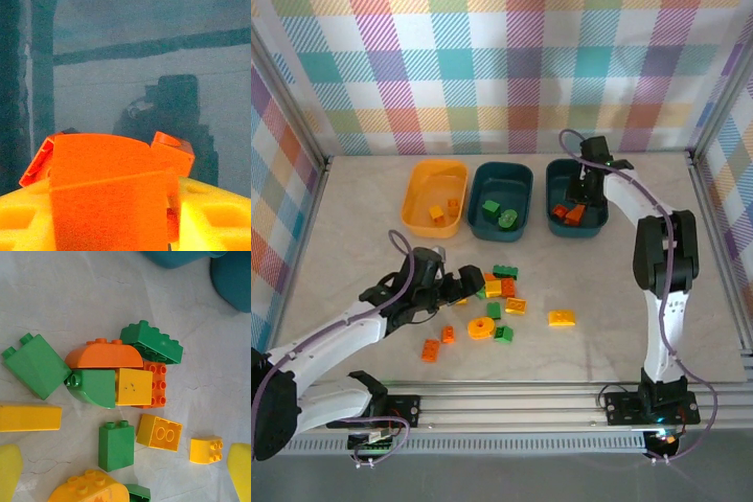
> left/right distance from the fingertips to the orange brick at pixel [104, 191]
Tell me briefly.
About 0.4 cm to the left, I think.
